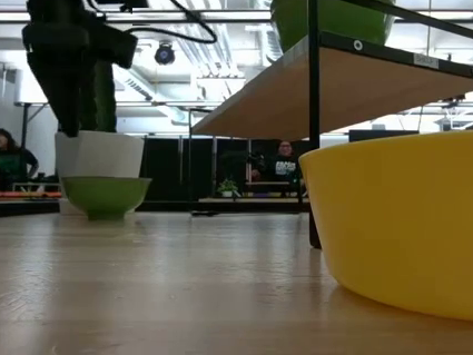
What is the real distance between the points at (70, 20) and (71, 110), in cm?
10.5
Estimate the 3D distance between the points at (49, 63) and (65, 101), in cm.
4.4
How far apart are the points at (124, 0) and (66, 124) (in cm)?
16.7
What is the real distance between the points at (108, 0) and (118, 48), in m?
0.063
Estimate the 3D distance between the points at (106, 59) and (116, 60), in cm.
1.4
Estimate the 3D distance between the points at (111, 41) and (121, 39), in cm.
1.2
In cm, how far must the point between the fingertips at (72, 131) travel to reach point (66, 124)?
1.6
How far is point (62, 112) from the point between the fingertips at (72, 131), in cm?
2.7
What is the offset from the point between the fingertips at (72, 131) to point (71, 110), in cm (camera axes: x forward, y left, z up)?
-1.4, -0.6, 2.3
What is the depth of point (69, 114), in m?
0.412
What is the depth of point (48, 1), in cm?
40.4
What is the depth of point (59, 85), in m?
0.406
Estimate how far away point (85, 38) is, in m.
0.356
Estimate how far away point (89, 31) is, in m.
0.361
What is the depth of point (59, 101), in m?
0.405
